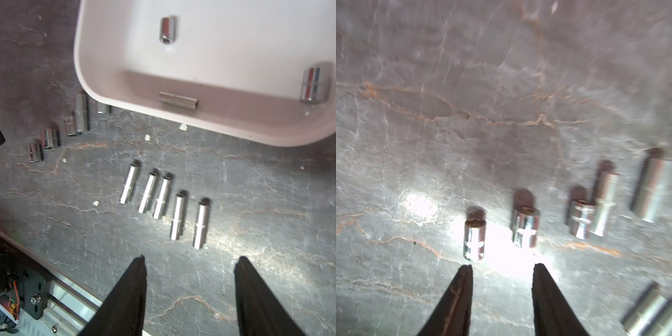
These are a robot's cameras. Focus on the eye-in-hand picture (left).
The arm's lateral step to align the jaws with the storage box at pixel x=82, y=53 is 11 cm to the left.
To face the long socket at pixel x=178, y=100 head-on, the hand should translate 1 cm to the left and 4 cm up.
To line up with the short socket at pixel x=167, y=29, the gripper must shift left.
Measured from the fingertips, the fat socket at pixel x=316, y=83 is 17 cm away.
